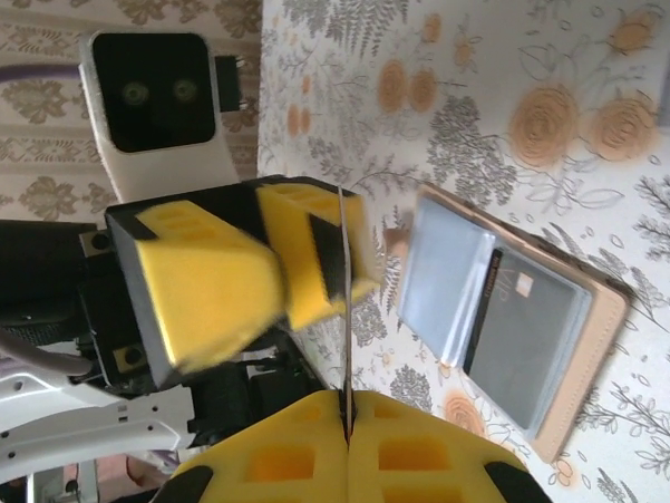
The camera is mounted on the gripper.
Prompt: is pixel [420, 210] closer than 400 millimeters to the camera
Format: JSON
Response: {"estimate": true}

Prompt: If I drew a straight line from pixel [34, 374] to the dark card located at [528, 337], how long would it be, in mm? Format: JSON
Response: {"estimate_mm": 298}

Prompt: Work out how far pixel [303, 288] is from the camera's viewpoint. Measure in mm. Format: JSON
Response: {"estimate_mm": 147}

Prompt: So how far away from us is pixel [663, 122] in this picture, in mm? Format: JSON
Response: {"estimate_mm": 168}

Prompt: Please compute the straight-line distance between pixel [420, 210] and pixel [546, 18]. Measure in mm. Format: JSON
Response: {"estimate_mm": 132}

